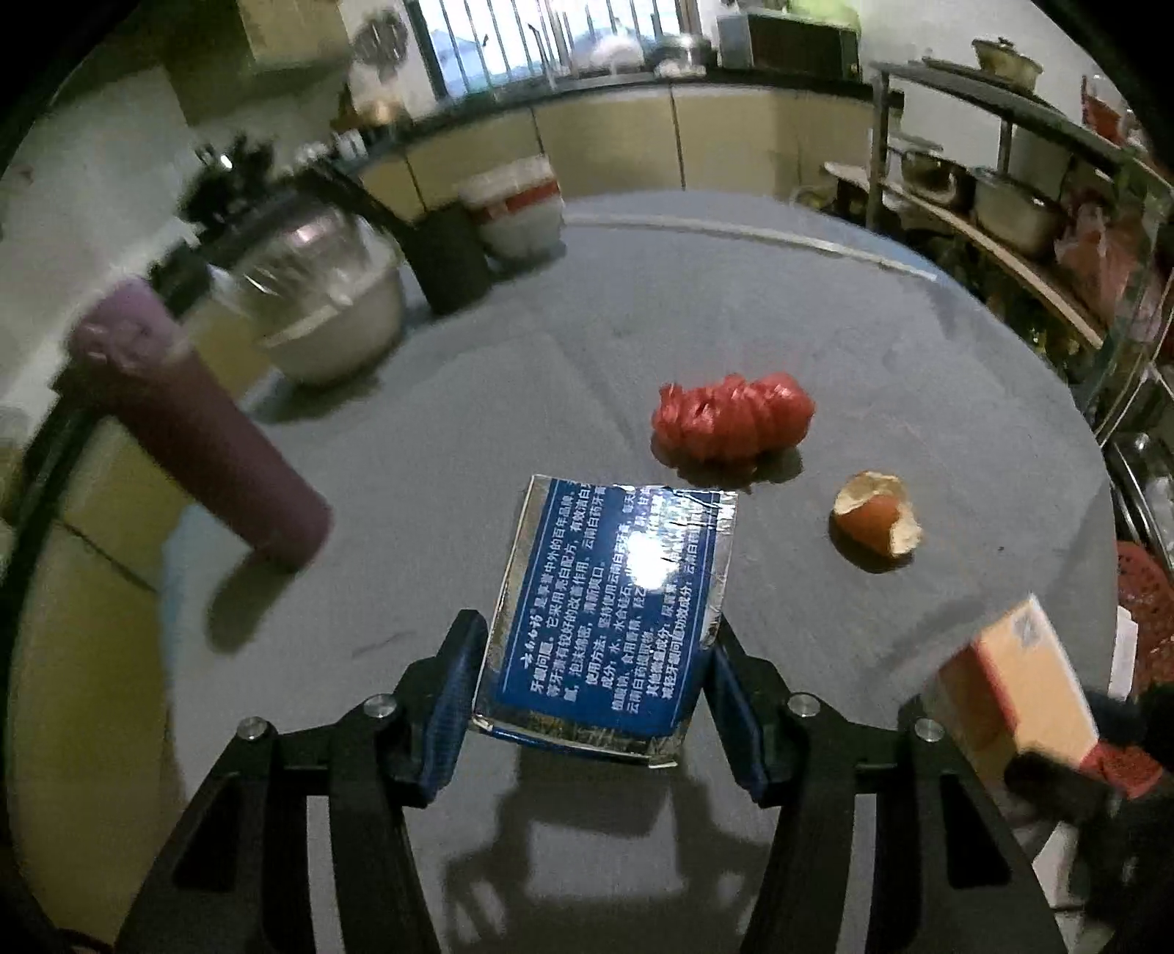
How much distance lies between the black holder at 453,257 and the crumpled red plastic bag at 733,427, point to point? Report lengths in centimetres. 32.7 centimetres.
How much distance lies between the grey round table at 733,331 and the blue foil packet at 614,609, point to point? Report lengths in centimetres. 28.5 centimetres.
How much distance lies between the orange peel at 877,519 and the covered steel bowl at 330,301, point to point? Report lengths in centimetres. 42.2 centimetres.
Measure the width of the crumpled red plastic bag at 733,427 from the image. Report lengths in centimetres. 4.7 centimetres.
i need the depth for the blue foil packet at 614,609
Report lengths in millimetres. 103 millimetres.
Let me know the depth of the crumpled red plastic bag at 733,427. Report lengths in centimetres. 21.8 centimetres.
